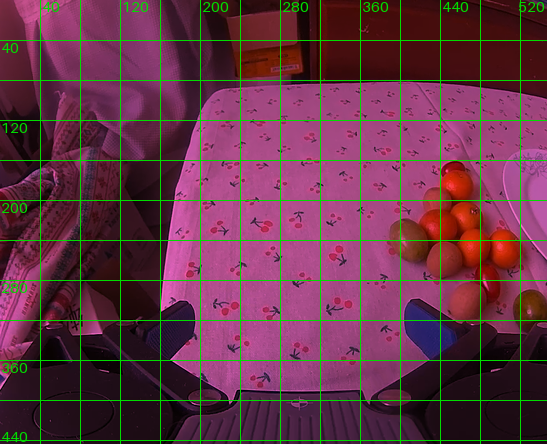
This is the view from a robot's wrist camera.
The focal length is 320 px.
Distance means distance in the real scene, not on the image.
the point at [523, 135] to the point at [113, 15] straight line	61.6 centimetres
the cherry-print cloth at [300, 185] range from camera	29.1 centimetres
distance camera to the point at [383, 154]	31.1 centimetres
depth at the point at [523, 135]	32.2 centimetres
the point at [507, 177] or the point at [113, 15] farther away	The point at [113, 15]
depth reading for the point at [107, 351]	8.2 centimetres
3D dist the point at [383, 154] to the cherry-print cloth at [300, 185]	9.6 centimetres
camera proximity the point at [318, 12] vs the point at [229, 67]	The point at [318, 12]
